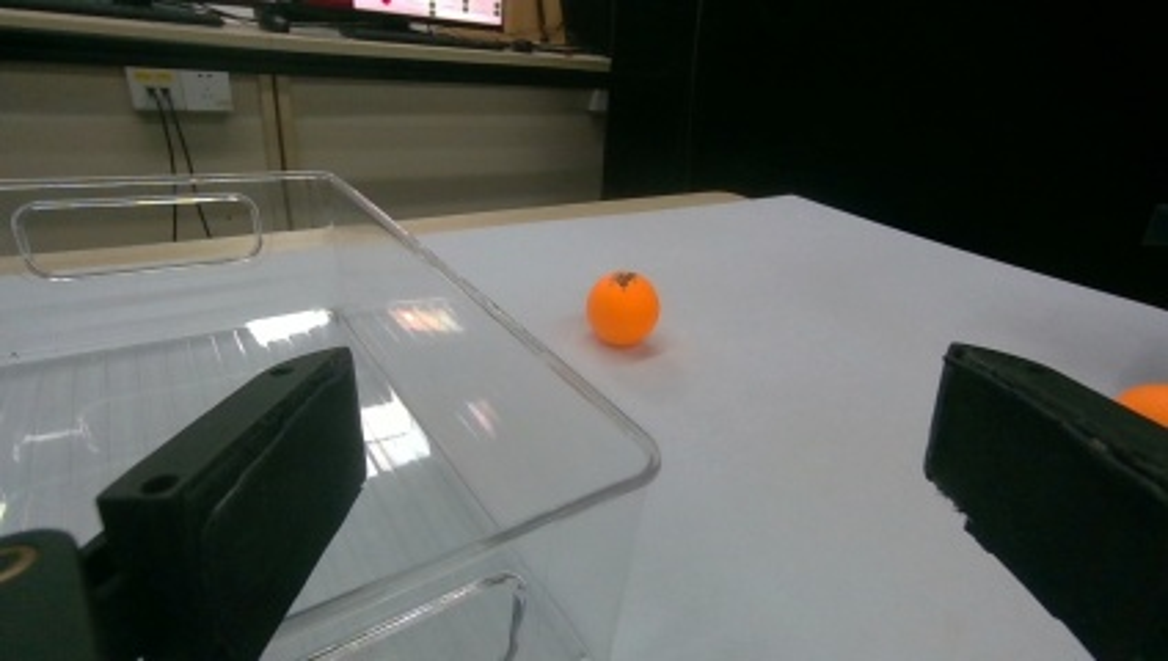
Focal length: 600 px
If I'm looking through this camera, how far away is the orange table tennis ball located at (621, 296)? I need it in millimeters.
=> Estimated at 311mm.
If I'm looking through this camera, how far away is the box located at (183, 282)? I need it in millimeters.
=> Estimated at 286mm.
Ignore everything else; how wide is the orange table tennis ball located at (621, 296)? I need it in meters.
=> About 0.036m.
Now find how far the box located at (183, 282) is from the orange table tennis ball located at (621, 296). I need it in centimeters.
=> My estimate is 21.4cm.
